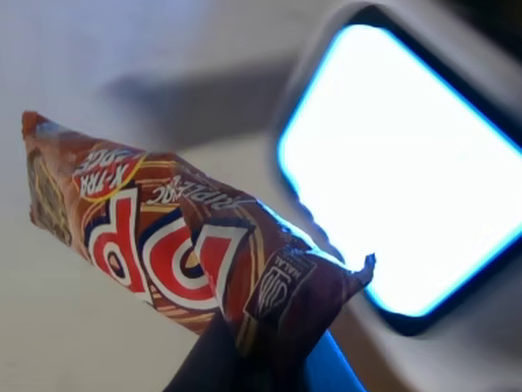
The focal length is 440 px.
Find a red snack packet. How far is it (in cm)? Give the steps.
Location: (177, 234)
Opposite edges: (144, 299), (207, 176)
Span in the image = √((207 - 144)² + (299 - 176)²) = 138 px
Real span ≈ 3.1 cm
Depth = focal length × real span / span in the image = 440 × 3.1 / 138 = 9.9 cm
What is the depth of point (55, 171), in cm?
12.6
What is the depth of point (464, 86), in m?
0.105
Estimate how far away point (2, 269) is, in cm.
29.7
